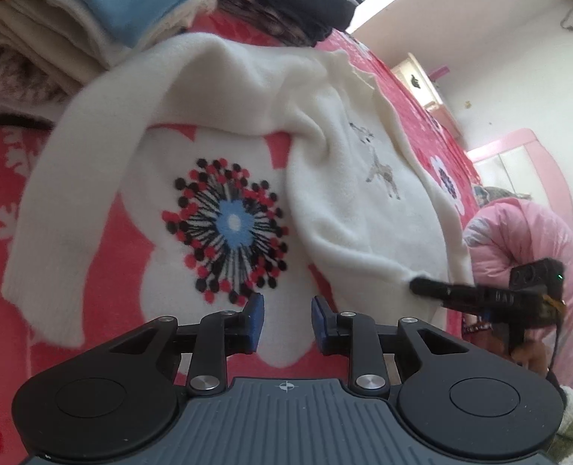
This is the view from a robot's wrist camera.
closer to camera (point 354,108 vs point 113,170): point 113,170
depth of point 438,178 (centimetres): 81.3
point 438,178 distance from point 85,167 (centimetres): 93.1
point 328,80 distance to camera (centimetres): 45.3
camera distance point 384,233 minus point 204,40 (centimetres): 22.5
